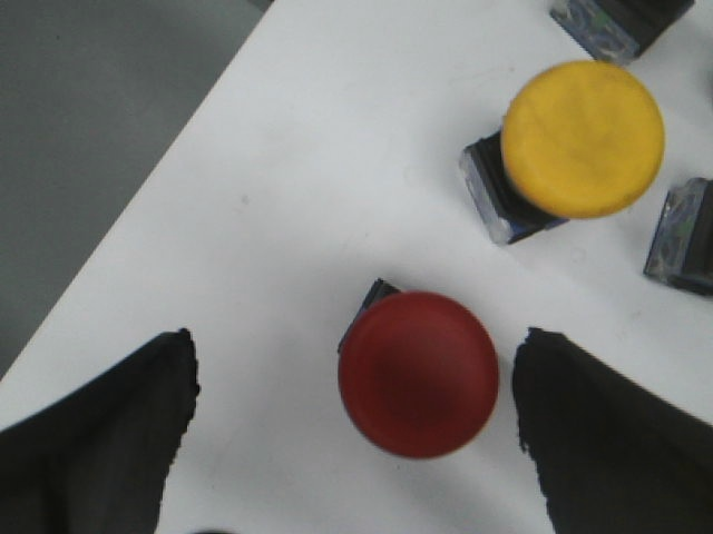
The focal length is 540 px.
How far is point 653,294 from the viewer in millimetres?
202

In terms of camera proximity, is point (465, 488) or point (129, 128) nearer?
point (465, 488)

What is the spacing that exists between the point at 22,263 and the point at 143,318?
891 millimetres

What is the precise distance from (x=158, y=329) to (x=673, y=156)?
0.20 m

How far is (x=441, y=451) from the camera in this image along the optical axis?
5.06 inches

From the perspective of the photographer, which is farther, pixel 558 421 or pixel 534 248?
pixel 534 248

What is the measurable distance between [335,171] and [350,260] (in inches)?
1.36

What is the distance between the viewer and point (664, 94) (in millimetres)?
207

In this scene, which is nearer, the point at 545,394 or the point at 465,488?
the point at 545,394

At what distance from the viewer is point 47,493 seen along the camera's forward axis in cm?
6.4

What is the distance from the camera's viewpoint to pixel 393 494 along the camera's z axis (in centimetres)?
20.0

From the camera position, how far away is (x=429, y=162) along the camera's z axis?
0.681 feet

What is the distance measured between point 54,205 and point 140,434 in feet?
3.27

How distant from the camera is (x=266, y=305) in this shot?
206 millimetres

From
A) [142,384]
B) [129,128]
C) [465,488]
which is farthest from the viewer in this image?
[129,128]

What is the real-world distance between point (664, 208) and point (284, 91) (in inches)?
5.84

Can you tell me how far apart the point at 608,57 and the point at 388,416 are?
0.509ft

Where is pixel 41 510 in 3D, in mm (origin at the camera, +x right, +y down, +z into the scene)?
(-36, 31, 63)

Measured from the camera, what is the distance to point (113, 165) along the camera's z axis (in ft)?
3.12

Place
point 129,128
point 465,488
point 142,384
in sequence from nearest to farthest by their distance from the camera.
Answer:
point 142,384 → point 465,488 → point 129,128

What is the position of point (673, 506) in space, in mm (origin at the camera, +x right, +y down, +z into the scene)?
(39, 33, 68)

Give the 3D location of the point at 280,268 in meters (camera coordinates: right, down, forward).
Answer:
(-0.029, 0.010, 0.206)

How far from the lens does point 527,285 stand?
0.20 m
